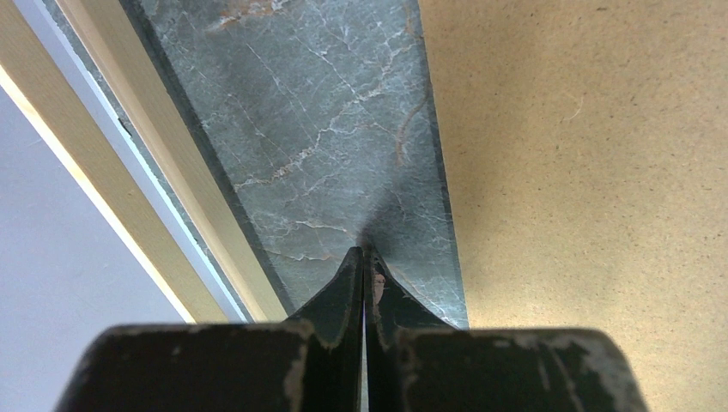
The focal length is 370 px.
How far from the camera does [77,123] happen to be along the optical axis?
0.11 meters

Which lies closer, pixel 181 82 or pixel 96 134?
pixel 96 134

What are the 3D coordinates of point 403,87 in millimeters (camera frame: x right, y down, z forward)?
(9, -32, 101)

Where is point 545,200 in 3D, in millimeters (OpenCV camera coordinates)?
(49, -2, 102)

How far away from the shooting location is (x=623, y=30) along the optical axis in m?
0.07

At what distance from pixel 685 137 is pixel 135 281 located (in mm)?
309

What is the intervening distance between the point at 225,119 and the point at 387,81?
7.1cm

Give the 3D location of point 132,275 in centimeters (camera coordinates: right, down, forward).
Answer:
(-16.9, 4.9, 26.3)

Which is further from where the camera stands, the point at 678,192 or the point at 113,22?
the point at 113,22

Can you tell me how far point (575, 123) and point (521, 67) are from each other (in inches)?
0.73

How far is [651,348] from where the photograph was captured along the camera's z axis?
11.6cm

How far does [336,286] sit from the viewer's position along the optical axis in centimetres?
9.9

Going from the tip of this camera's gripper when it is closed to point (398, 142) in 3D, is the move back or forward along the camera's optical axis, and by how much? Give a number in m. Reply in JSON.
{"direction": "back", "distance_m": 0.037}

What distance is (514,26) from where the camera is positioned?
8.0 cm

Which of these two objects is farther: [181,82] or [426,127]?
[181,82]

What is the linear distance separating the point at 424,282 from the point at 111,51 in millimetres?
137

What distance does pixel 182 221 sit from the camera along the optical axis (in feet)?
0.51

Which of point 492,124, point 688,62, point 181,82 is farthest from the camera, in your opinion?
point 181,82

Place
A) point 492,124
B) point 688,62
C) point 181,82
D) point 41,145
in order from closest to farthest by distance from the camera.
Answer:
point 688,62 < point 492,124 < point 181,82 < point 41,145

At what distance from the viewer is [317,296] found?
0.09m

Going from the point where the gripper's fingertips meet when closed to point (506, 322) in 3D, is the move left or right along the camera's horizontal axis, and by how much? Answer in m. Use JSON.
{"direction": "right", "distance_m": 0.053}

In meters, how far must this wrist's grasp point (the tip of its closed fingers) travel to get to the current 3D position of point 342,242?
0.01

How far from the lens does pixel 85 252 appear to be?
23.6 cm

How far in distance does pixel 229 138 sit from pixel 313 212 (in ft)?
0.14

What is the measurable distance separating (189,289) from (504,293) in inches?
4.91

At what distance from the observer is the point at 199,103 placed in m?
0.14

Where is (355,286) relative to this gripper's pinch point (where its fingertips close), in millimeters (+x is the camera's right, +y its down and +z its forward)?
(-2, 3, -49)
